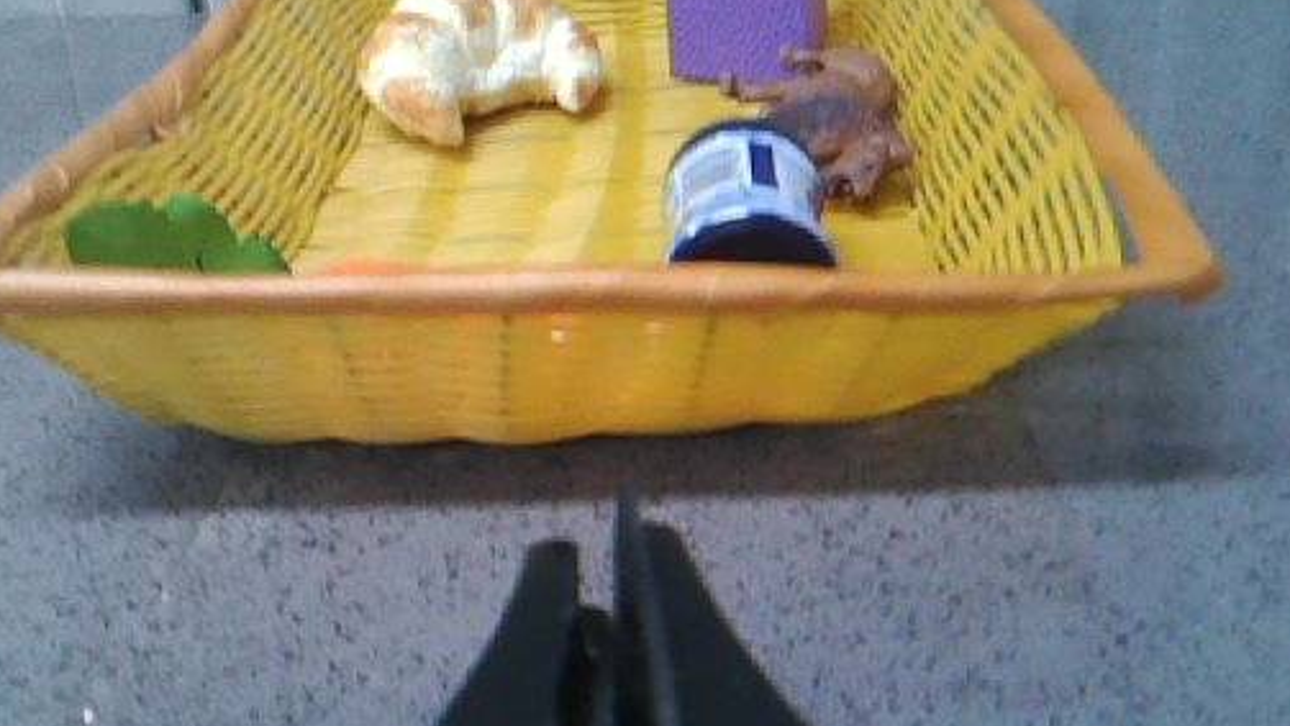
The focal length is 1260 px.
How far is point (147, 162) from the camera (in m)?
0.39
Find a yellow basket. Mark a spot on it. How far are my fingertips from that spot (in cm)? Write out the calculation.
Where the fingertips would meet: pixel (616, 632), depth ≈ 11.7 cm
Yellow basket: pixel (527, 316), depth ≈ 27.2 cm
Ahead = object depth - fingertip depth = 27.2 - 11.7 = 15.5 cm
Right of the fingertips ≈ -1.5 cm
Down from the fingertips ≈ -2.5 cm
Straight-line distance = sqrt(ahead^2 + right^2 + down^2) = sqrt(15.5^2 + (-1.5)^2 + (-2.5)^2) = 15.8 cm
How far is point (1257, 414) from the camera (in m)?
0.32
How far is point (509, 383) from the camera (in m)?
0.29
